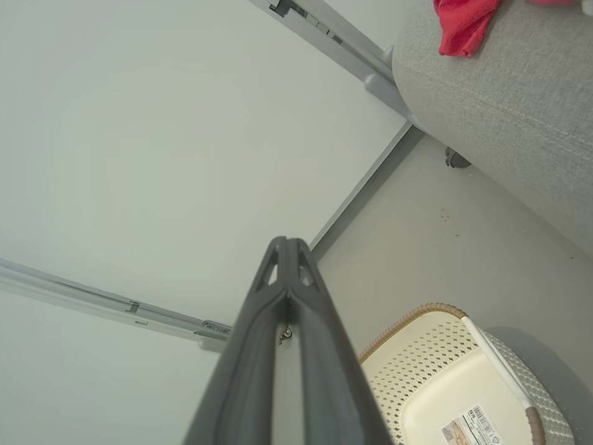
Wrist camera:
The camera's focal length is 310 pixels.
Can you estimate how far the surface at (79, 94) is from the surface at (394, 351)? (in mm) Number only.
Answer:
870
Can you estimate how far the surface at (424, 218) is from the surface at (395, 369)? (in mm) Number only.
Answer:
379
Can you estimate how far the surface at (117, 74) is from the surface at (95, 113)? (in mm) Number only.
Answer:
113
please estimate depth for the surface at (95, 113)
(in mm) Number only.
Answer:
711
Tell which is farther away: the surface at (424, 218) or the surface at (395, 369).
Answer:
surface at (424, 218)
